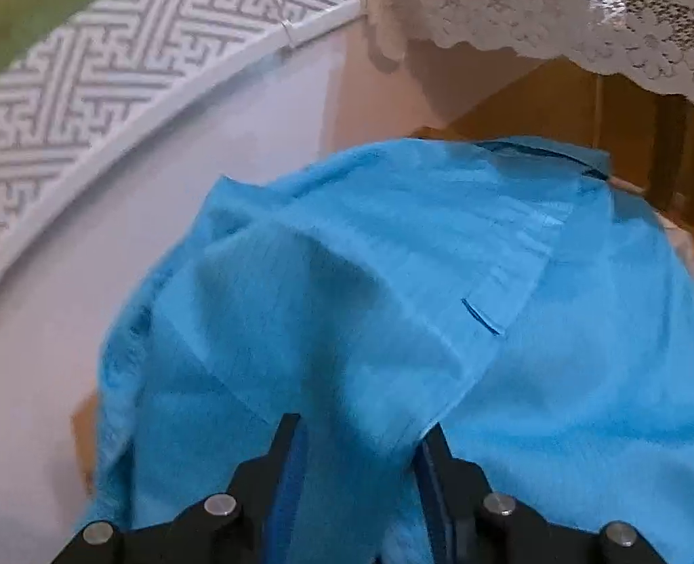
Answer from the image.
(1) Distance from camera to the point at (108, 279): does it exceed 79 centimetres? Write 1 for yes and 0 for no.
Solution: 0
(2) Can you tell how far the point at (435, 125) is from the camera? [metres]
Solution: 0.621 metres.
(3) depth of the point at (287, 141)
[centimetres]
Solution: 49.5 centimetres.
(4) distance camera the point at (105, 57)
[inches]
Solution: 11.7 inches.
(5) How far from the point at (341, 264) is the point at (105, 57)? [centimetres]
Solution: 32.9 centimetres.
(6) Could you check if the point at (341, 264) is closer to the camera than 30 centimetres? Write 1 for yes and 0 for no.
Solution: 1
